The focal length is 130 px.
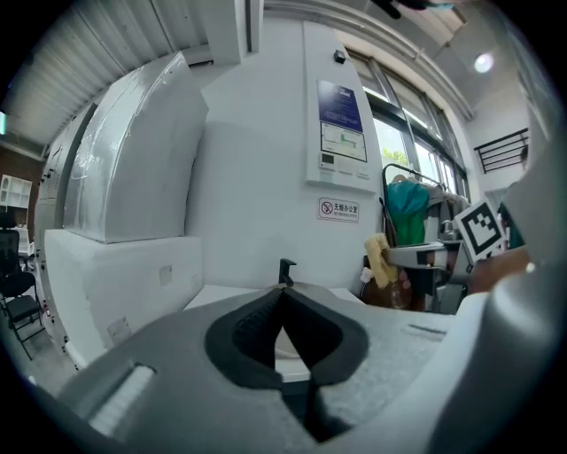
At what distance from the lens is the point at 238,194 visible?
624 millimetres

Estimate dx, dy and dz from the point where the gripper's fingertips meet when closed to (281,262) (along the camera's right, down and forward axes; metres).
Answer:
(-0.014, 0.103, 0.429)

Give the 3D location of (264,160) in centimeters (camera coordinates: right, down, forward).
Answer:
(-9.4, -32.9, 64.6)

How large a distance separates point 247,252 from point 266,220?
177 mm

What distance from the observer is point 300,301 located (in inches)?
3.28

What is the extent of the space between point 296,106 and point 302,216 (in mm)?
698

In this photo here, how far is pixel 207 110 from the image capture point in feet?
1.749

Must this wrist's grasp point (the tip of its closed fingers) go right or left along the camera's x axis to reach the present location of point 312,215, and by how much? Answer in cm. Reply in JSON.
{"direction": "right", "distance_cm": 14.2}

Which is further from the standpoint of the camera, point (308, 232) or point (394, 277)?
point (308, 232)

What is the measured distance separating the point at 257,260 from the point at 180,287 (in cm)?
34.6

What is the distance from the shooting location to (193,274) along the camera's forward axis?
1.605ft

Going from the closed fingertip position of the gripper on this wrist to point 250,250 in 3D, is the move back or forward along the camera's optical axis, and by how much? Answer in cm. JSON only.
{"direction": "forward", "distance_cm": 51.0}

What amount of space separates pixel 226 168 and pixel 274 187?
26.3cm

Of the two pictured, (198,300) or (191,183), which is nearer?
(198,300)

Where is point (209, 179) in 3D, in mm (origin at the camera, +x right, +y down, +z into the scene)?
(-367, -229, 606)

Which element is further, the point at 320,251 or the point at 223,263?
the point at 320,251

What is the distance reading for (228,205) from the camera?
0.615 metres

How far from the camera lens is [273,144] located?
2.143 ft

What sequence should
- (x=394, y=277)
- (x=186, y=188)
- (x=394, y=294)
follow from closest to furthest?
(x=394, y=277)
(x=394, y=294)
(x=186, y=188)

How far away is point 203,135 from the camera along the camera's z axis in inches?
23.85

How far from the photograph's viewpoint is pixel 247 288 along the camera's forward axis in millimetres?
591

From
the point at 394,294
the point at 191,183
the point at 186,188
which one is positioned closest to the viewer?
the point at 394,294

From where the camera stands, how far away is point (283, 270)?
526mm

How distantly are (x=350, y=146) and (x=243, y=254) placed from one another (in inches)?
32.82

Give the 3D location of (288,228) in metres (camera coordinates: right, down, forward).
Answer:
(0.028, 0.016, 0.649)

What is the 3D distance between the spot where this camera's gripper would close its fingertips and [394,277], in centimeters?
20.2

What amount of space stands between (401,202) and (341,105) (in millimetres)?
744
